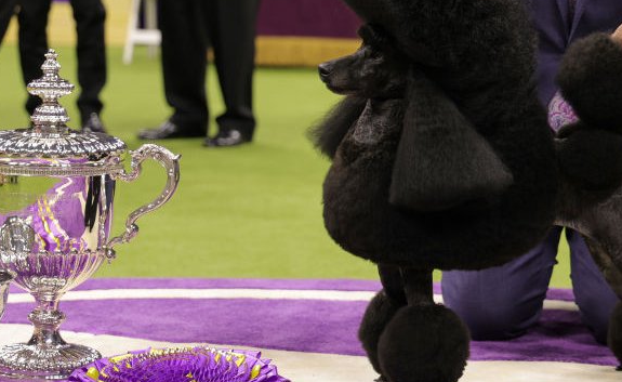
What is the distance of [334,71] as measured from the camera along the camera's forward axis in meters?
2.03

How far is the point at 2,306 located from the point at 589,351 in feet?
3.48

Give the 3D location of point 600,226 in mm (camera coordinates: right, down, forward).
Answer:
(450, 56, 2169)

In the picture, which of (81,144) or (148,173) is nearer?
(81,144)

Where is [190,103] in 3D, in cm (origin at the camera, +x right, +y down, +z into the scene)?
(-47, -35, 558)

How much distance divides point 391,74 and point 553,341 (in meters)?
0.86

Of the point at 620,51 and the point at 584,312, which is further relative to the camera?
the point at 584,312

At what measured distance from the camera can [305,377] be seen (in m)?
2.38

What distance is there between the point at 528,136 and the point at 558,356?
2.14 ft

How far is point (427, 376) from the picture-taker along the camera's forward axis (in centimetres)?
217

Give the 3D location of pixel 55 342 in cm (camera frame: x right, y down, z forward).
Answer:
(-44, 26, 244)

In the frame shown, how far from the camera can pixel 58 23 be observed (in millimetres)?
9874

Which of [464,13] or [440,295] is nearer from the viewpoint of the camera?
[464,13]

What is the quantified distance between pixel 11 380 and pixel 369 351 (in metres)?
0.59

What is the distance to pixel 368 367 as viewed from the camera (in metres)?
2.44

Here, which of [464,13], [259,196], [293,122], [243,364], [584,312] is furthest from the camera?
[293,122]

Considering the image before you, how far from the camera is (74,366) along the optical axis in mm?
2398

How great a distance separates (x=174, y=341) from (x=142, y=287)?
44cm

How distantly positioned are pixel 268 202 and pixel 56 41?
5917 millimetres

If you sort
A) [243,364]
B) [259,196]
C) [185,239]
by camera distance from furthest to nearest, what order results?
[259,196]
[185,239]
[243,364]

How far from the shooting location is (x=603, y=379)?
2381mm

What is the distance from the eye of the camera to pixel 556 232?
2.77m

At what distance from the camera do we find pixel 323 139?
218 centimetres
